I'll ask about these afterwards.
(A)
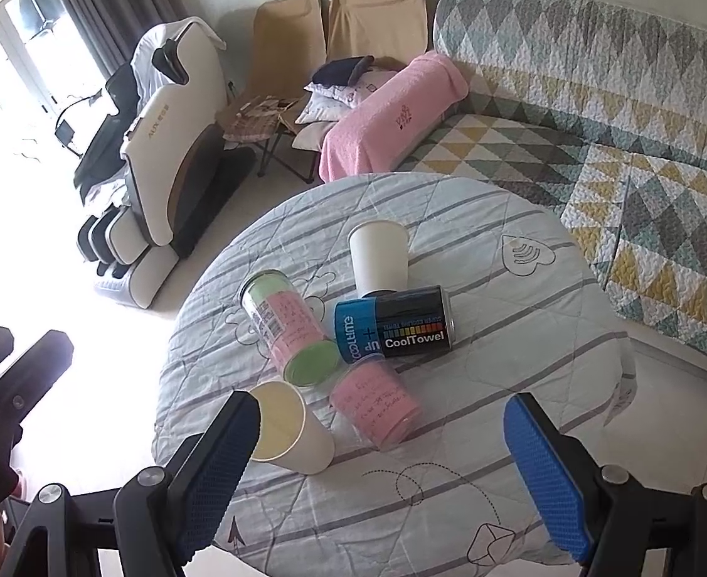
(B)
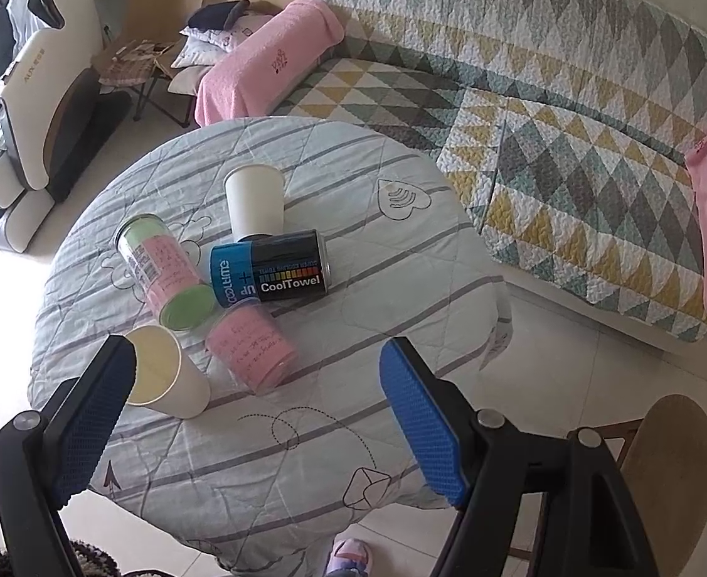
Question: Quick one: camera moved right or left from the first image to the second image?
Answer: right

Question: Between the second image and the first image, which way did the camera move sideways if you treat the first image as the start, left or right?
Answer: right

